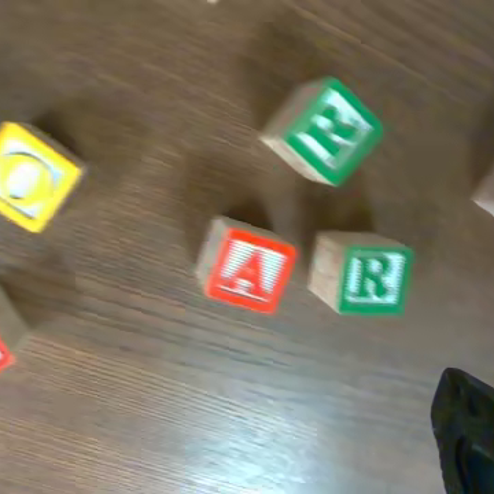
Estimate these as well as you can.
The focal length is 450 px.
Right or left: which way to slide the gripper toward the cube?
Right
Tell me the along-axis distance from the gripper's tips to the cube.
88 millimeters
